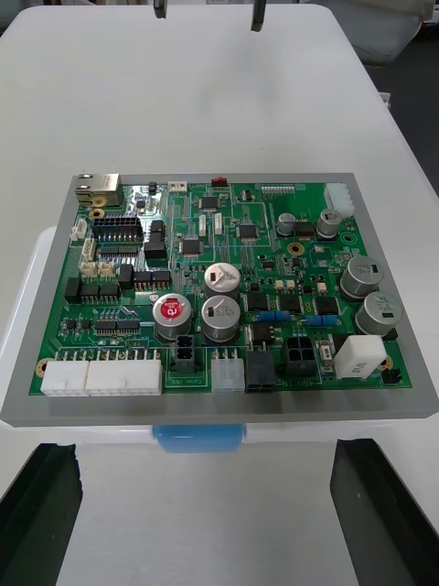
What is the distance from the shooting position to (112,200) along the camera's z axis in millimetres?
218

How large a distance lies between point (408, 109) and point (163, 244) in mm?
2497

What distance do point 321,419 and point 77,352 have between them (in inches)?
4.56

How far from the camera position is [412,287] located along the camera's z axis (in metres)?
0.385

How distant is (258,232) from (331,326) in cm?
7.1

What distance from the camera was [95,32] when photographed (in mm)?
745

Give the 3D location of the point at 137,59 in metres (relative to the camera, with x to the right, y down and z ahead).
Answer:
(-0.150, -0.442, 0.674)

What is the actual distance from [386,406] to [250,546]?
0.170m

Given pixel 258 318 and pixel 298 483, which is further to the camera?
pixel 298 483

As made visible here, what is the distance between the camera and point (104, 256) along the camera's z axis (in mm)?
201

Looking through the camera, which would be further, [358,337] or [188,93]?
[188,93]

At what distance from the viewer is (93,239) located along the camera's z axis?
0.202 meters

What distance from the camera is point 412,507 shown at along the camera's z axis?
0.078 m

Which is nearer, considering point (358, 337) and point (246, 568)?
point (358, 337)

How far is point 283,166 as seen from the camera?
1.613 ft

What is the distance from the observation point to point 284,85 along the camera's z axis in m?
0.622

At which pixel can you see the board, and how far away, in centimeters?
(220, 294), 17.1 centimeters

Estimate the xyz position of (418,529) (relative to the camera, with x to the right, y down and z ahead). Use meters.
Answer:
(0.041, 0.049, 0.073)
